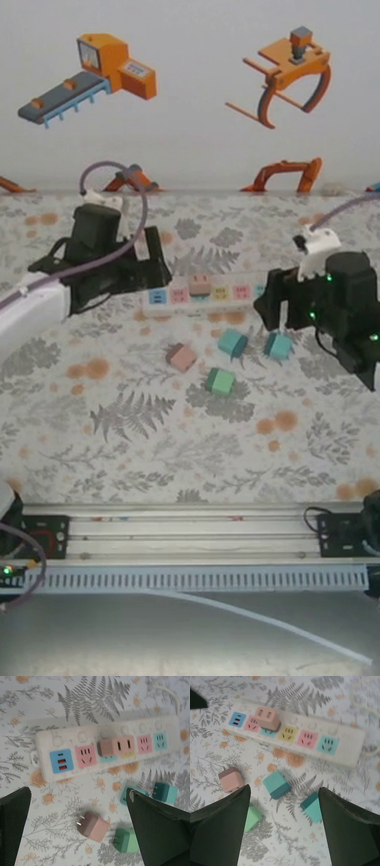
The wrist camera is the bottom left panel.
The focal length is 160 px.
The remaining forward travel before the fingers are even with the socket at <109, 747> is 92 mm.
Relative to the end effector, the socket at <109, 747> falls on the right.
